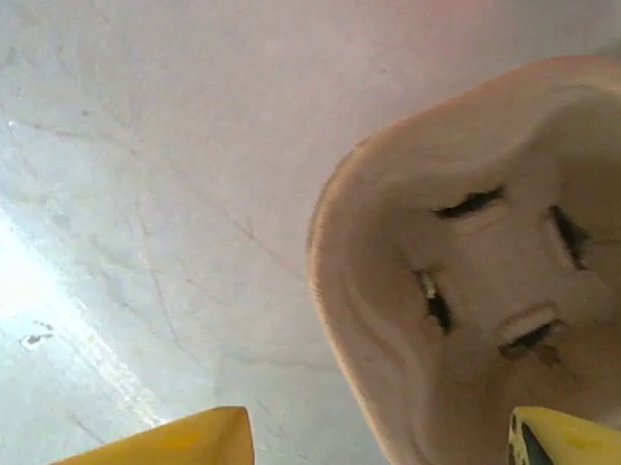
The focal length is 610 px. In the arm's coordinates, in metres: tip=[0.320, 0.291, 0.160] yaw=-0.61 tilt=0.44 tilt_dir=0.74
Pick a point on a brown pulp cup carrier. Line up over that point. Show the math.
Brown pulp cup carrier: pixel (587, 237)
Spot straight below the gripper: (359, 353)
Error right in the picture ~ 0.072 m
Error up in the picture ~ 0.022 m
Picture right, in the arm's axes = (cos(yaw), sin(yaw)) = (cos(-0.61), sin(-0.61)) = (0.820, -0.573)
Picture up, in the arm's axes = (-sin(yaw), cos(yaw)) = (0.573, 0.820)
Move = error right * picture right + error up * picture up = 0.072 * (0.820, -0.573) + 0.022 * (0.573, 0.820) = (0.072, -0.023) m
Goal = tip + move = (0.320, 0.291) + (0.072, -0.023) = (0.392, 0.268) m
Distance to move = sqrt(0.072**2 + (-0.023)**2) = 0.076 m
Lined up before the move (within 0.02 m)? 0.076 >= 0.02, so no
